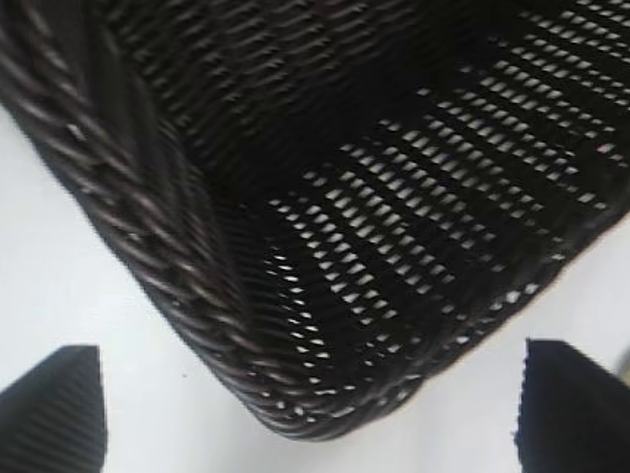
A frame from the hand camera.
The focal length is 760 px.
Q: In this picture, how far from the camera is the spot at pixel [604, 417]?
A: roughly 0.097 m
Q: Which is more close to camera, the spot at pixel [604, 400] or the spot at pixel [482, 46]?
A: the spot at pixel [604, 400]
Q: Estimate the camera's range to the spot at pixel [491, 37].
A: roughly 0.294 m
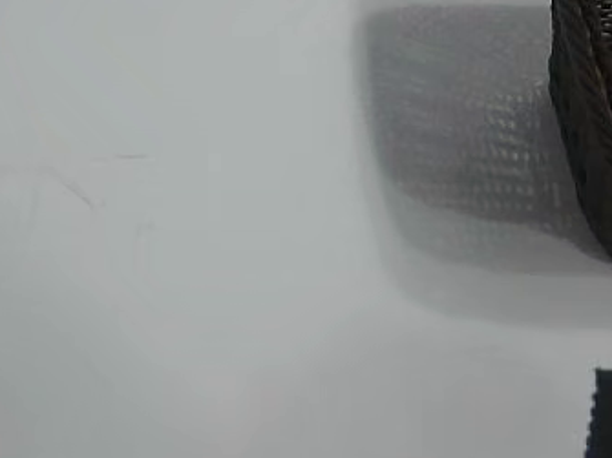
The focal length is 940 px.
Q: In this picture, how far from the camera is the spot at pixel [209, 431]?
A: roughly 0.322 m
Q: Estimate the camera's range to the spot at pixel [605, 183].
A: roughly 0.364 m
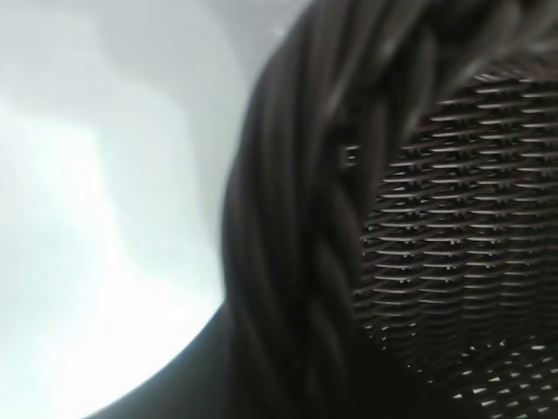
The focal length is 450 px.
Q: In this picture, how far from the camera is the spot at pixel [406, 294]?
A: roughly 0.193 m
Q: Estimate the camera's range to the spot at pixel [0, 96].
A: roughly 0.136 m
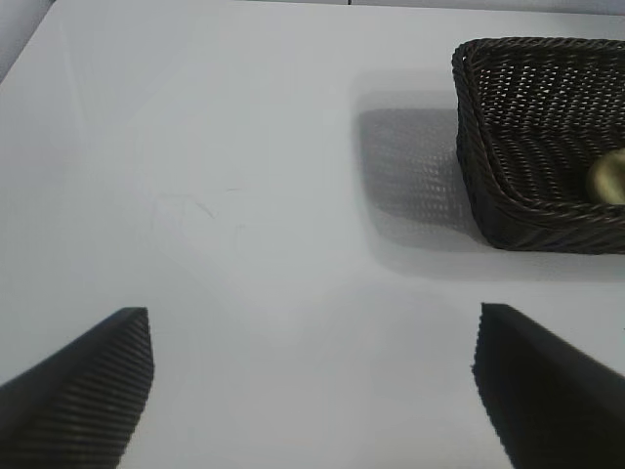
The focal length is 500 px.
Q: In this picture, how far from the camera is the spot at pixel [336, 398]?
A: roughly 0.299 m
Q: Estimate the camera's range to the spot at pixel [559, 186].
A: roughly 0.433 m
